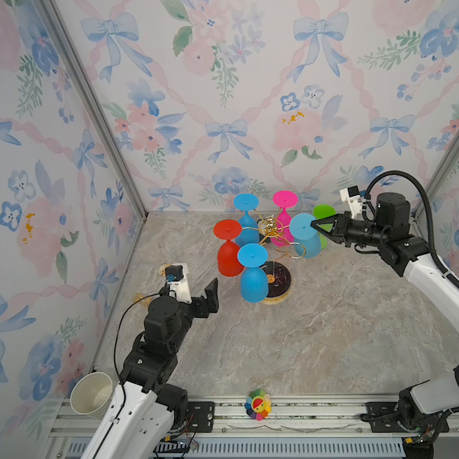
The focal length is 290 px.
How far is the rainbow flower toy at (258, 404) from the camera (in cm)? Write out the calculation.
True span ≈ 7.5 cm
Endpoints: (248, 394), (268, 415)
Span in pixels = √((268 - 248)² + (415 - 394)²) = 29 px
Distance from the camera = focal length · true span / span in pixels = 290 · 7.5 / 29 = 75.0 cm
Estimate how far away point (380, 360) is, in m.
0.857
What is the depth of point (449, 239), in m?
1.069
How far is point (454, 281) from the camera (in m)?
0.511
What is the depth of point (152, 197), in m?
1.204
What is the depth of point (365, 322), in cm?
93.3
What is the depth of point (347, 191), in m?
0.724
